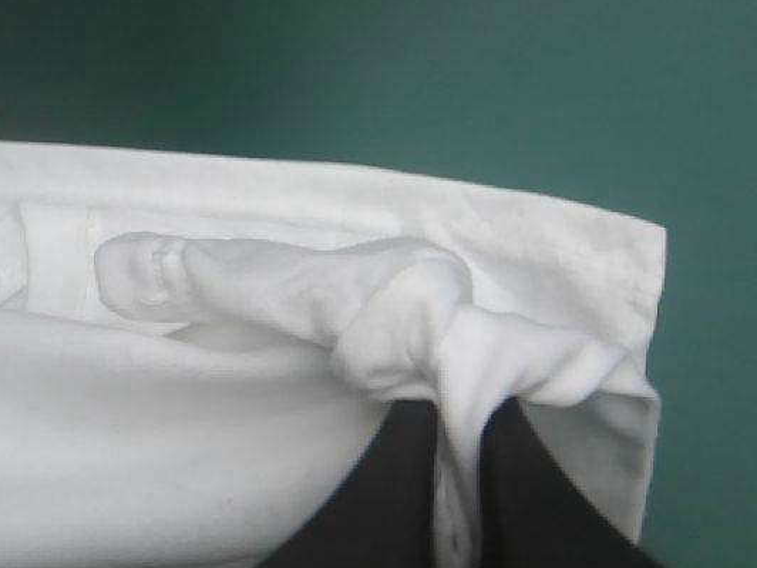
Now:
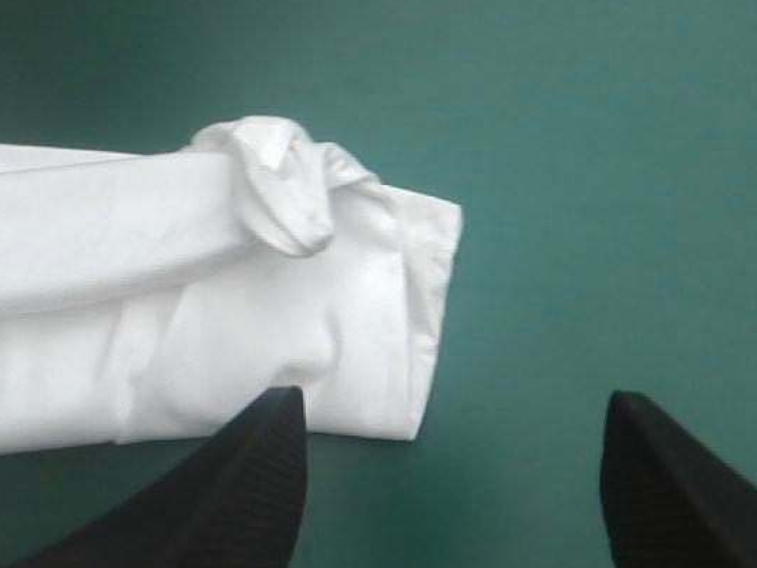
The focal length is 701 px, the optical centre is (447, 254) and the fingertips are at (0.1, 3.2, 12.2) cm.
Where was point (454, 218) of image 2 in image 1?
[658, 247]
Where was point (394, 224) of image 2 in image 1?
[574, 253]
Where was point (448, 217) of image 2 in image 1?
[650, 244]
